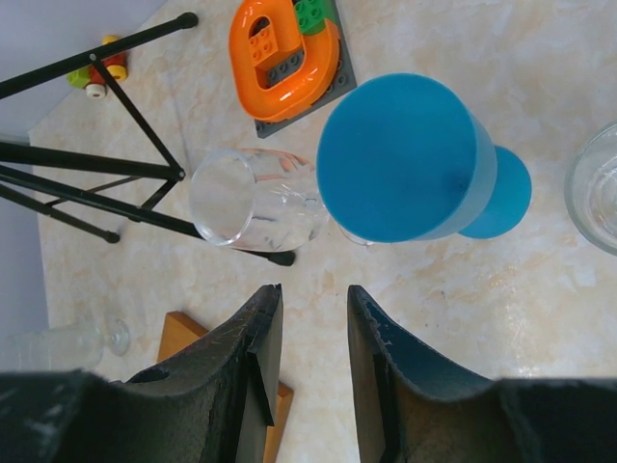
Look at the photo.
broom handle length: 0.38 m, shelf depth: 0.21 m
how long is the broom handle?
0.38 m
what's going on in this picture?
a dark two-fingered gripper is over a pale marbled surface with a blue goblet, some clear glassware, a black metal rack, a wooden piece and some colorful toy blocks.
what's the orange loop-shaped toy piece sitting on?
it's sitting on a dark grey studded toy base.
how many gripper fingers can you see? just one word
two
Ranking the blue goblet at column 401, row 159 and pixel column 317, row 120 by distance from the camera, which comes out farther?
Pixel column 317, row 120.
